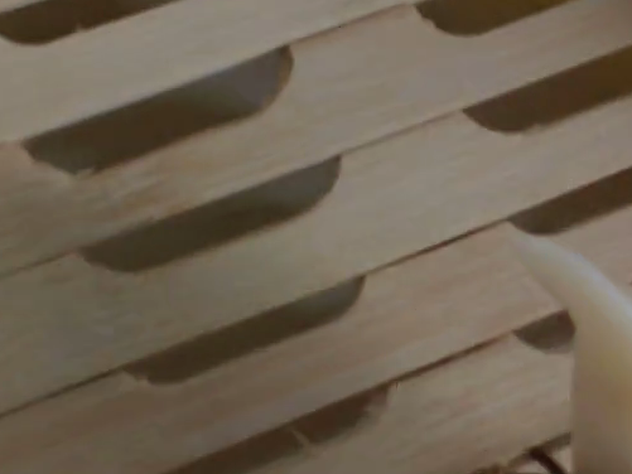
how far away is pixel (120, 178) from the camera in this shot
Tell me briefly.
Answer:
About 13.1 centimeters.
Please report the distance between the lens and pixel (411, 445). Tell me briefly.
Answer:
It's about 13.8 centimeters away.
Estimate the distance that separates pixel (411, 445) and pixel (437, 392). Tell me briefly.
Answer:
About 0.7 centimeters.
Please report the distance between the lens and pixel (208, 125). Tell me briefly.
Answer:
It's 13.6 centimeters away.
What distance is pixel (192, 135) from the camera at? Tell me briefly.
Answer:
Its depth is about 13.4 centimeters.
How far away does pixel (235, 177) sit from the point where this was shot? Tell me briefly.
Answer:
Somewhere near 13.5 centimeters.
